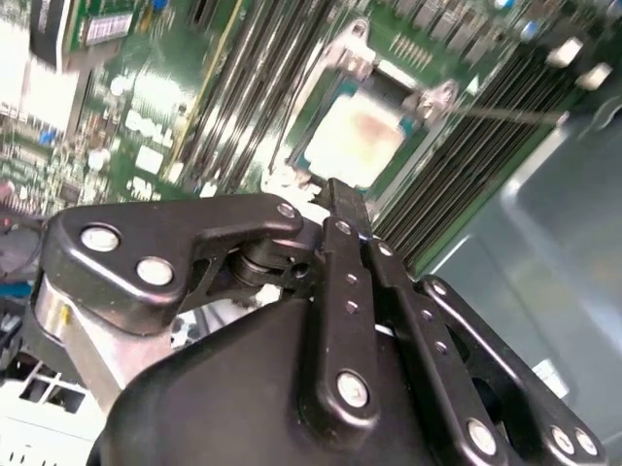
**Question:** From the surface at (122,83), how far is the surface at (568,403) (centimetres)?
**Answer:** 24.5 centimeters

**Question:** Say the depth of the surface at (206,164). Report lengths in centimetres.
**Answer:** 21.5 centimeters

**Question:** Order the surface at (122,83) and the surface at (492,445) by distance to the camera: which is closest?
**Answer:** The surface at (492,445)

